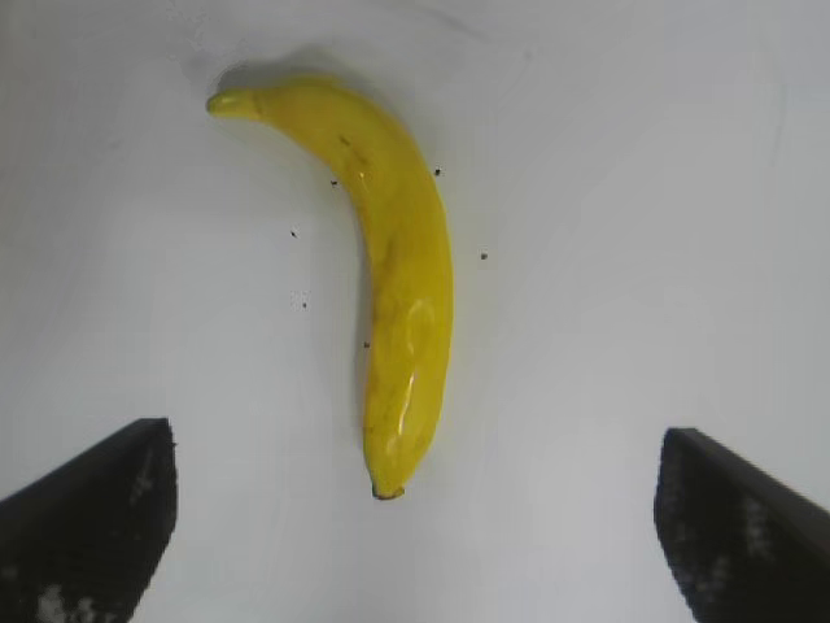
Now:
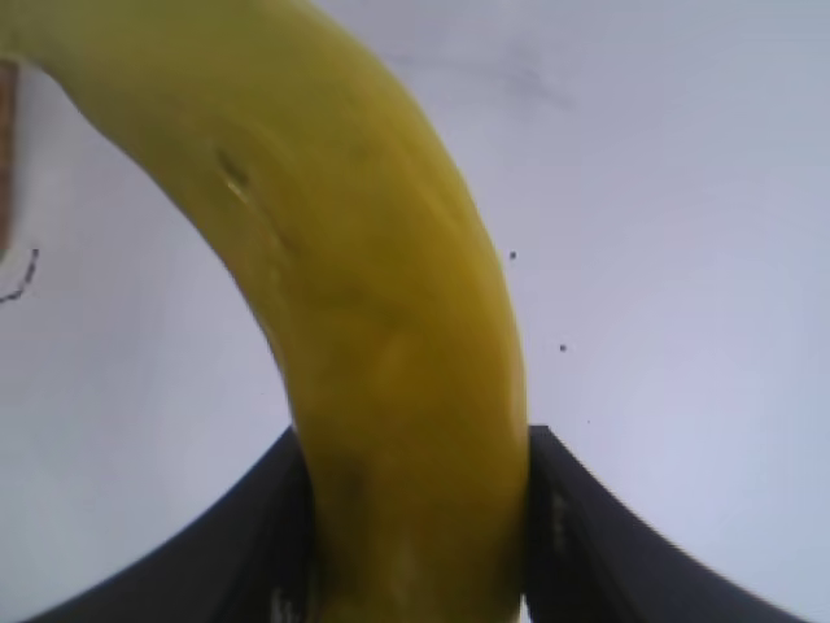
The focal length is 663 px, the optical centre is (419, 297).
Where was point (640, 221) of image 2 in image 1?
[543, 125]
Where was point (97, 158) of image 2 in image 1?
out of view
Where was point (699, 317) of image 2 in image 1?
[599, 212]
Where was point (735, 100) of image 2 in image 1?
[619, 17]
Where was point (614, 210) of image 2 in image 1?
[520, 116]
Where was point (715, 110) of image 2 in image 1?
[602, 26]
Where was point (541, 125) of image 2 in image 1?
[452, 37]
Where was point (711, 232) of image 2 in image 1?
[605, 134]
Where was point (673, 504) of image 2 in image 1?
[585, 390]
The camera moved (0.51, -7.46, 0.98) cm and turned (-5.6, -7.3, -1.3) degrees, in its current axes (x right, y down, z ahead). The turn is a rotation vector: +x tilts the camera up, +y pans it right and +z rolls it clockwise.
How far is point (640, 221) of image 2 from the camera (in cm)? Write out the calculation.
Same point in image 1: (543, 125)
Lens distortion: small
Without the rotation = (543, 125) rotated by (5.6, 7.3, 1.3) degrees = (644, 51)
Parallax in y = 51 − 221 = -170 px
Pixels from centre = 51 − 297 = -246 px
Depth = (focal length × move down − pixels from centre × move ahead) / parallax = (663 × (-7.46) − (-246) × 0.98) / (-170) = (-4945.98 − (-241.08)) / (-170) = -4704.9 / (-170) = 27.7 cm
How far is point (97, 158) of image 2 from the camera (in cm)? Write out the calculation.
Same point in image 1: out of view, so can't triangulate
Depth by eye ≈ 30.2 cm
